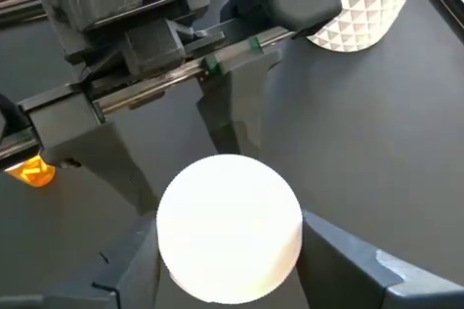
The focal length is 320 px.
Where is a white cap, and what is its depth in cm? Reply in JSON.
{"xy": [229, 216], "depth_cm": 9.7}
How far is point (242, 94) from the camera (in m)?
0.146
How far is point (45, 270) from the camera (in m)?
0.347
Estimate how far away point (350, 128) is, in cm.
38.5
